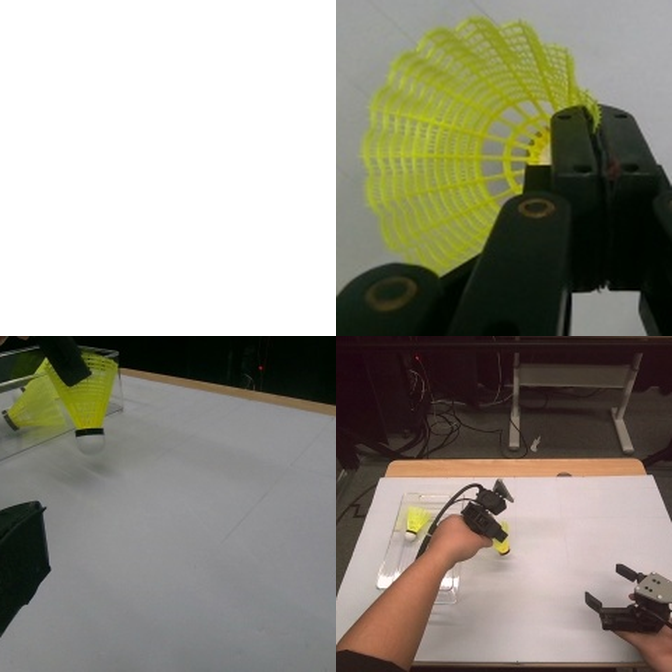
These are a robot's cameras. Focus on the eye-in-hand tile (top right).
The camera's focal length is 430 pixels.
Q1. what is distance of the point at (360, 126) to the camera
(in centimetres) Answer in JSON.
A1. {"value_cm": 18.7}

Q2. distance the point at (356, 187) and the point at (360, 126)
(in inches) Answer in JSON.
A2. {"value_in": 1.0}

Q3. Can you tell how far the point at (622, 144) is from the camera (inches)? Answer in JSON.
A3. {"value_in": 3.8}

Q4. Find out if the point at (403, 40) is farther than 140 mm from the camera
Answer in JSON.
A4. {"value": true}

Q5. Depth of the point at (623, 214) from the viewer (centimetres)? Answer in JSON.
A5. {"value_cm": 8.4}

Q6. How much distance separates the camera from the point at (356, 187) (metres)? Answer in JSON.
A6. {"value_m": 0.186}

